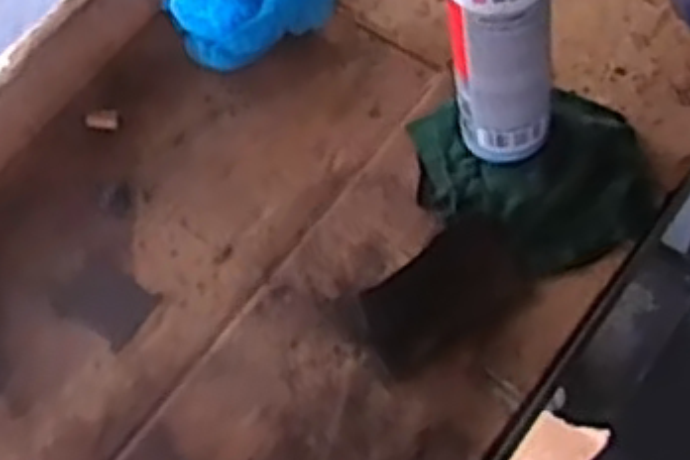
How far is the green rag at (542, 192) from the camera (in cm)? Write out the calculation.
Edges: (417, 183), (655, 183)
Physical size ~ 17.0 cm
Size in the image = 655 - 417 = 238 px
Focal length ~ 1180 px
Distance from the camera = focal length * physical size / size in the image = 1180 * 17.0 / 238 = 84.3 cm
